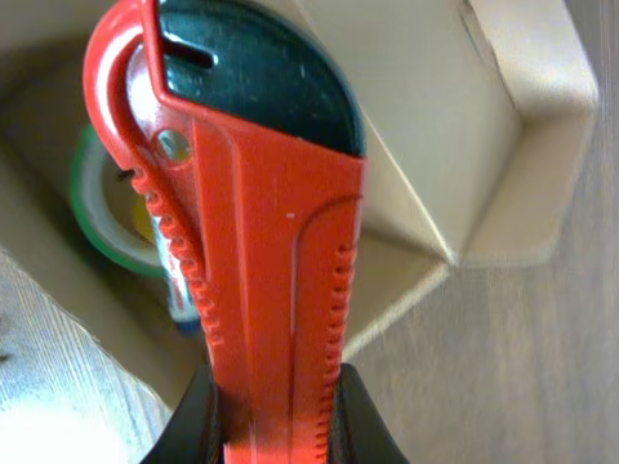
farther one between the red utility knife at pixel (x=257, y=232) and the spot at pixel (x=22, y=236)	The spot at pixel (x=22, y=236).
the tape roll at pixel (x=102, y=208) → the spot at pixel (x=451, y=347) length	10.7 inches.
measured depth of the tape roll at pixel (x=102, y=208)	7.7 inches.
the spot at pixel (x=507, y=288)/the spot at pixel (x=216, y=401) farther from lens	The spot at pixel (x=507, y=288).
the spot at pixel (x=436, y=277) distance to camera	7.7 inches.
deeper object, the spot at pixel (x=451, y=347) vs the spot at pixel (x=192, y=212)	The spot at pixel (x=451, y=347).
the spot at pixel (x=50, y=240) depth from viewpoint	7.0 inches.
